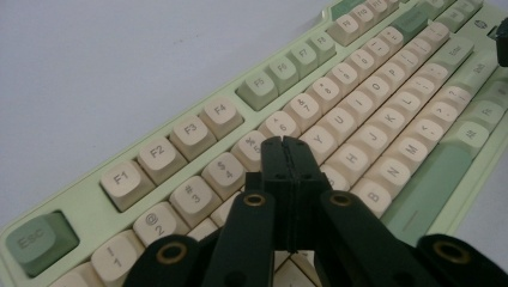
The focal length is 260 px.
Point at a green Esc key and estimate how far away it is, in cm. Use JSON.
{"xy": [43, 239], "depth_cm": 10.1}
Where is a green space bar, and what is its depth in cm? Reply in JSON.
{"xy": [407, 218], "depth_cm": 11.9}
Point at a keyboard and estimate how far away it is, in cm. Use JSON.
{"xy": [383, 87], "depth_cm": 15.9}
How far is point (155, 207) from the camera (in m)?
0.111
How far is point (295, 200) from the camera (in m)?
0.077
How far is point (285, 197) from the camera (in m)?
0.077
